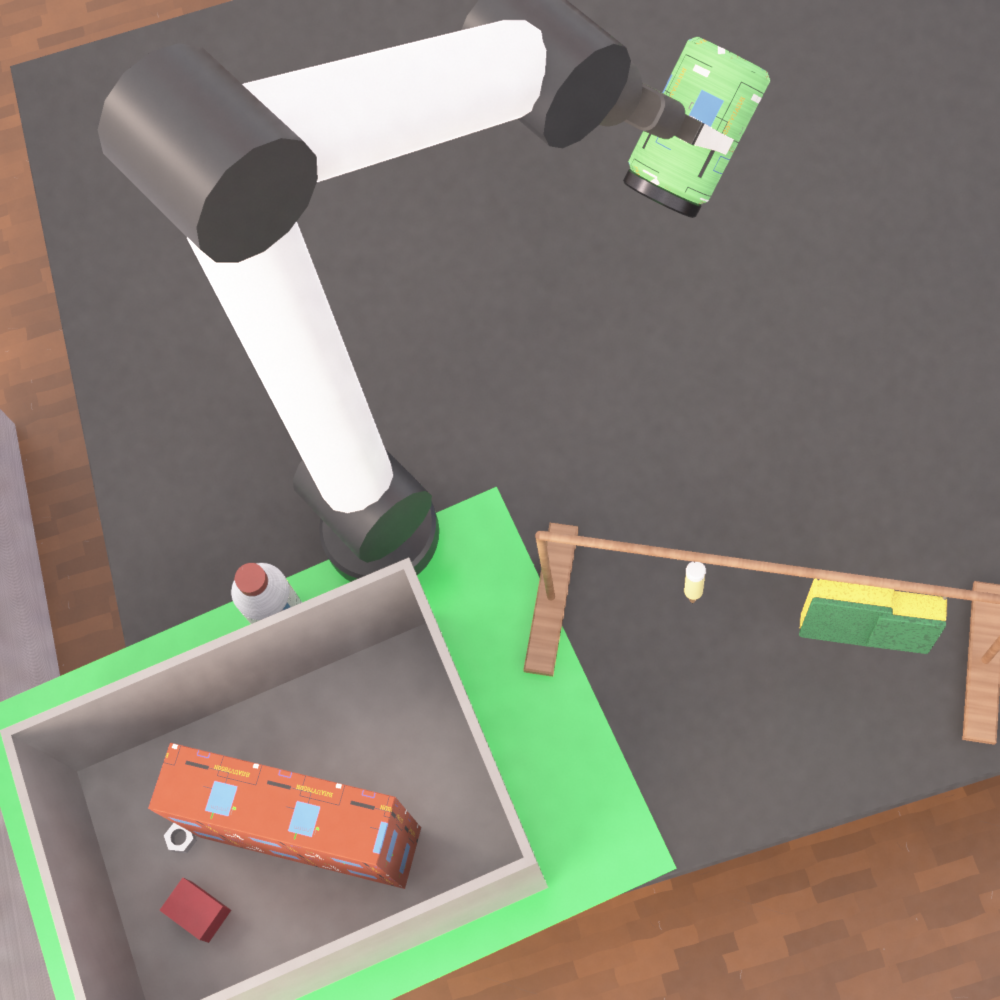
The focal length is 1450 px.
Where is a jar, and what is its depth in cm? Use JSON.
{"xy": [711, 100], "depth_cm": 133.0}
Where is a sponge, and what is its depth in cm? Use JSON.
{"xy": [843, 611], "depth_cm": 129.1}
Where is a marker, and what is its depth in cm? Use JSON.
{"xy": [694, 581], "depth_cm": 130.8}
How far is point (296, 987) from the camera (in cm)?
130.3
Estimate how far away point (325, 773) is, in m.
1.441
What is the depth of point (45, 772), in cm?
136.3
